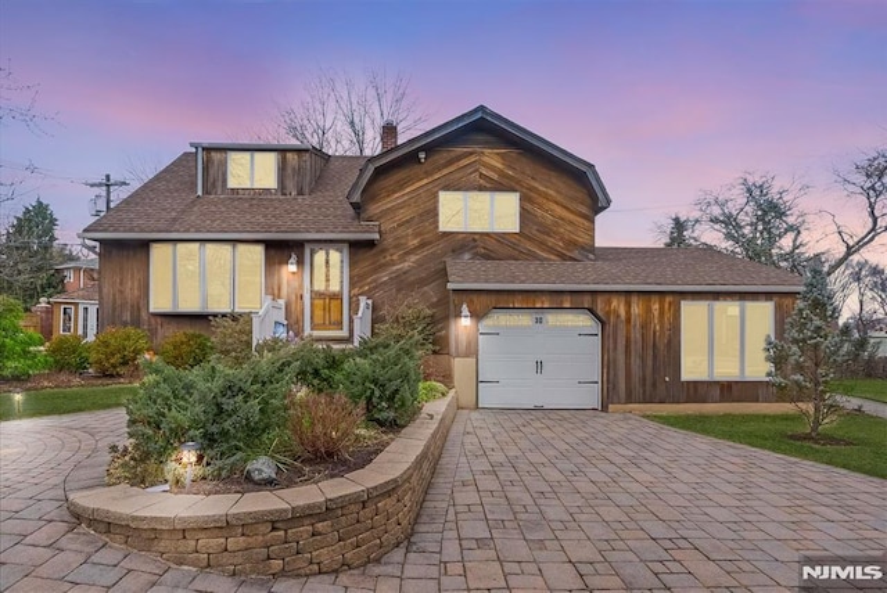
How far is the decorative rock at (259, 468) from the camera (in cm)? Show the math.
Opposite edges: (244, 470), (278, 470)
True size ≈ 25.4 cm
Size in the image = 278 - 244 = 34 px
Focal length ≈ 470 px
Depth = focal length * true size / size in the image = 470 * 25.4 / 34 = 351.1 cm
